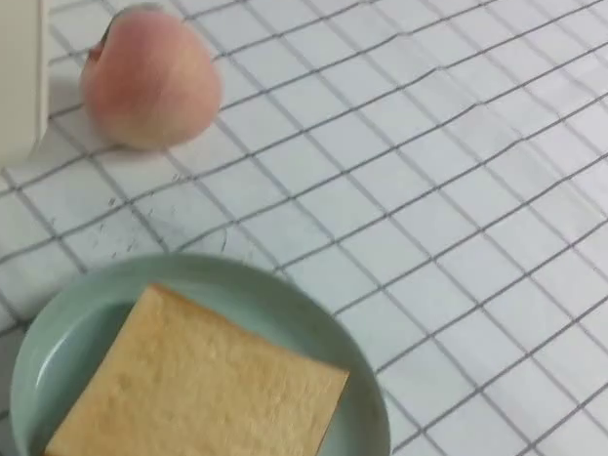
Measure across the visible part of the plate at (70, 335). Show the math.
True size ≈ 18.6 cm
Opposite edges: (12, 422), (386, 422)
Size in the image = 386 − 12 = 374 px
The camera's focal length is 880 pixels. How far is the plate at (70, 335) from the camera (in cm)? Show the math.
Depth = focal length × true size / size in the image = 880 × 18.6 / 374 = 43.8 cm
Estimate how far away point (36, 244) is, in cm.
48.2
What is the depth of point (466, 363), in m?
0.509
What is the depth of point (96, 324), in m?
0.452
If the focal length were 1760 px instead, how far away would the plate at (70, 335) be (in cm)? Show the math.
Depth = focal length × true size / size in the image = 1760 × 18.6 / 374 = 87.5 cm
